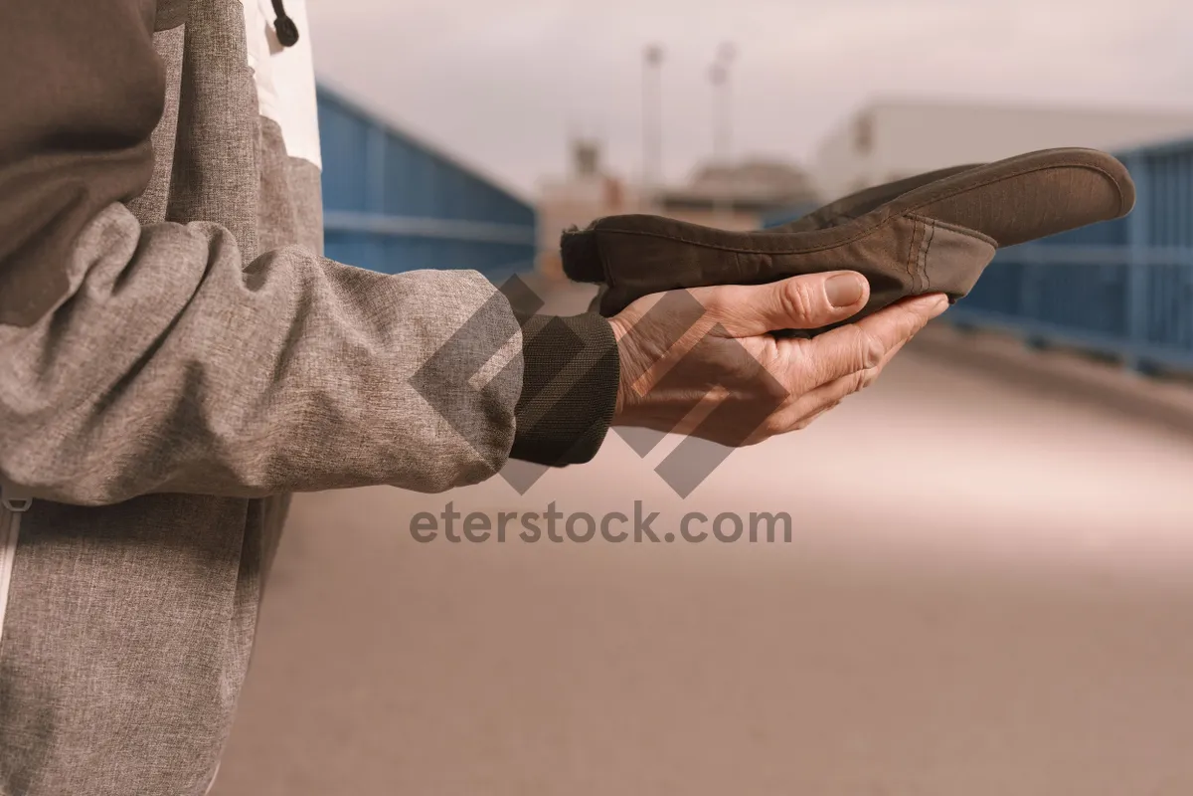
<question>real length of the ribbed cuff near column 566, row 388 (cm)?</question>
<answer>7.5</answer>
<question>How far is the ribbed cuff near column 566, row 388 from where the picture was taken (cm)?</question>
<answer>72.0</answer>
